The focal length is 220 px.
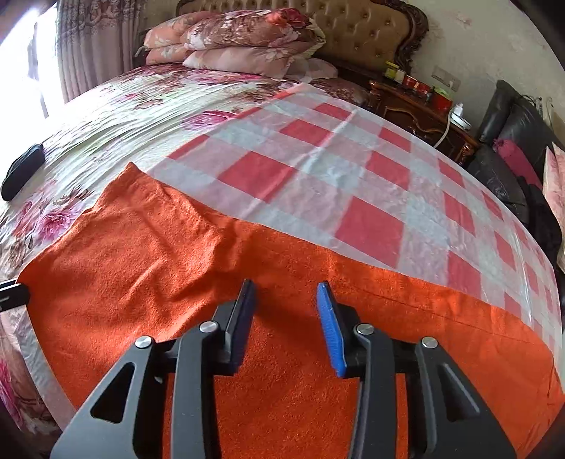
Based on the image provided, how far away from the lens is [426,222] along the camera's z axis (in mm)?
192

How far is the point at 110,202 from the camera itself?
14.9cm

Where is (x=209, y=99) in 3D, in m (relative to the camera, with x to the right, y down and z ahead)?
(-0.246, -0.441, 0.583)

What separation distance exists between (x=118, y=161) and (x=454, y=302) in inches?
23.88

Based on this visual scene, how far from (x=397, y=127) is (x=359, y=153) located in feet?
0.586

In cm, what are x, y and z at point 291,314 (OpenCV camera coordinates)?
(0.4, 4.5, 11.8)

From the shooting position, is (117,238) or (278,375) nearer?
(278,375)

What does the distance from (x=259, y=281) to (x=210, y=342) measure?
60mm

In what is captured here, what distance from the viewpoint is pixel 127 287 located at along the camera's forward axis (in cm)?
11.2

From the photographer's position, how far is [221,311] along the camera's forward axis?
0.287ft

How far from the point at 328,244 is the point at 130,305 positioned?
5.67 inches

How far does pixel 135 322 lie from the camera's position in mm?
102

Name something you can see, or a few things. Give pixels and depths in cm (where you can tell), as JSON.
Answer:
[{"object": "wooden nightstand", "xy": [417, 102], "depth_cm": 68.6}, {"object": "pants", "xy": [141, 265], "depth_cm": 12.3}, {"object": "black pouch", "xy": [23, 169]}, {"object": "black sofa", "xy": [511, 141]}]

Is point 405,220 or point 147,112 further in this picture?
point 147,112

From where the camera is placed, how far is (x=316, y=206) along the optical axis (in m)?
0.180

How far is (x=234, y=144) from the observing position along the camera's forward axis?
22.0cm

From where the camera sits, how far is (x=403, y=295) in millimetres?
127

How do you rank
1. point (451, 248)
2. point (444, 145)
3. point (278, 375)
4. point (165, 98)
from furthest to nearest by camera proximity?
1. point (444, 145)
2. point (165, 98)
3. point (451, 248)
4. point (278, 375)
